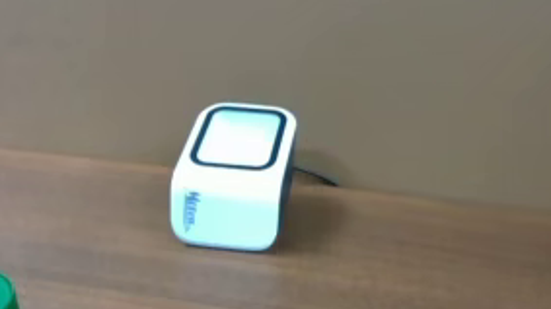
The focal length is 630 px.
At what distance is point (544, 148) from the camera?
577 millimetres

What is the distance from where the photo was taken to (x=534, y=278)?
47.9 centimetres

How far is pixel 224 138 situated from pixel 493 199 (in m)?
0.270

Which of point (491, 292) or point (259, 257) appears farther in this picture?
point (259, 257)

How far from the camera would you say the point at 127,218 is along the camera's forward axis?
573mm

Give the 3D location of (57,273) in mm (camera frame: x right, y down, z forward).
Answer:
(-163, 90, 485)

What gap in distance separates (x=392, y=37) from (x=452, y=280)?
232 mm

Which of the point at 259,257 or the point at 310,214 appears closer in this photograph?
the point at 259,257

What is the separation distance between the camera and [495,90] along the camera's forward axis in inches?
22.52

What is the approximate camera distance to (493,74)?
568 mm

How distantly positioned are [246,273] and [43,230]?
18.5cm

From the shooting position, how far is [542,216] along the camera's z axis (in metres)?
0.581

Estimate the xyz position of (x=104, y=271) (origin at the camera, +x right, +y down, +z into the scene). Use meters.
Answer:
(-0.129, 0.089, 0.488)

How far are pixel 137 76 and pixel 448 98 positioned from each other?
310 mm

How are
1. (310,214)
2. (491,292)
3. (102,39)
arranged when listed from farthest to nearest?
1. (102,39)
2. (310,214)
3. (491,292)

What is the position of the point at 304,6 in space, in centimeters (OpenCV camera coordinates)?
(2.9, -13.5, 59.3)

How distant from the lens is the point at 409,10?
569mm

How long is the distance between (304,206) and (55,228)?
0.722ft

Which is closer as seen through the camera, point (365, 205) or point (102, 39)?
point (365, 205)

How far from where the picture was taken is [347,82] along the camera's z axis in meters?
0.607

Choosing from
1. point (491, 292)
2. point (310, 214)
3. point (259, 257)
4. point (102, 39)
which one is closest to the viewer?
point (491, 292)

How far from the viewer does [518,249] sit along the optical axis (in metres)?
0.523

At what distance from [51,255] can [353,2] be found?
1.103ft
